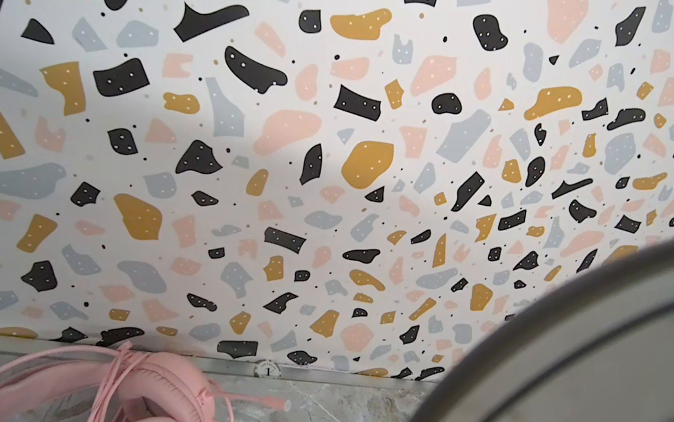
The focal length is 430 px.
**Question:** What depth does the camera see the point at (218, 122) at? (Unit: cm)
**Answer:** 44.5 centimetres

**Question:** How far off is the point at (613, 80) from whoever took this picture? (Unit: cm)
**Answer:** 50.1 centimetres

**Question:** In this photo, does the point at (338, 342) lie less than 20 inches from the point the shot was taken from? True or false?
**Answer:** False

